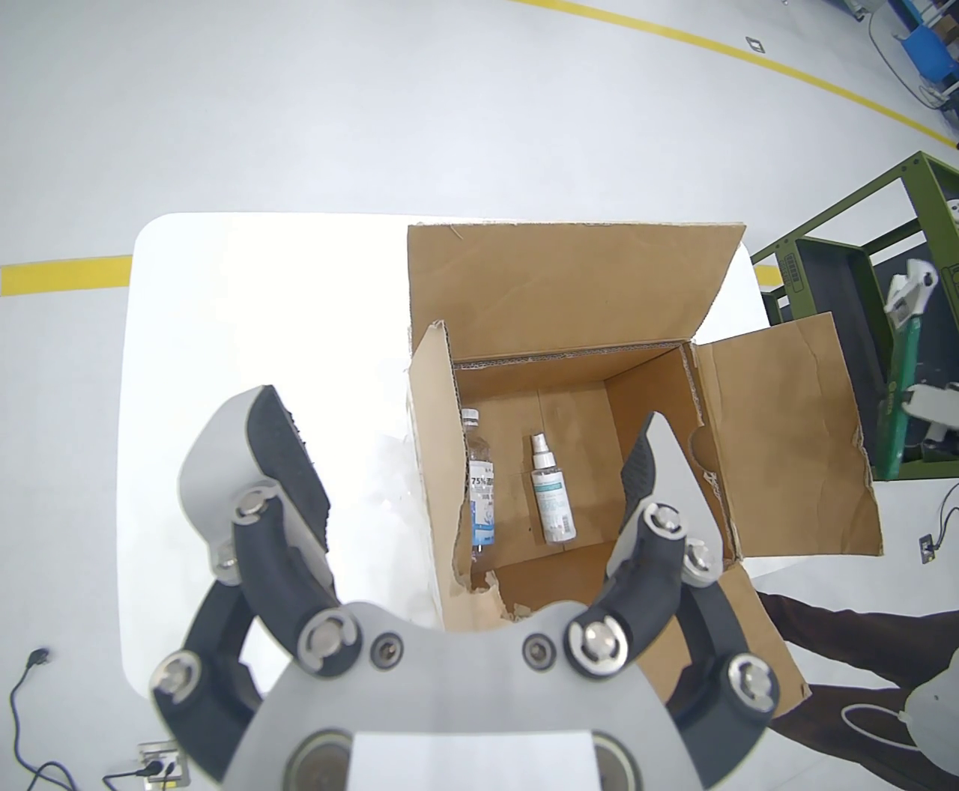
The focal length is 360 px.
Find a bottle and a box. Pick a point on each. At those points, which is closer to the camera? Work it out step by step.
Bottle: at (551, 493), depth ≈ 44.5 cm
Box: at (560, 330), depth ≈ 33.0 cm
Depths: 33.0 < 44.5
Answer: box
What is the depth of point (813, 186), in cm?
177.1
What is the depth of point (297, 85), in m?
1.24
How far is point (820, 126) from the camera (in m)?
1.94
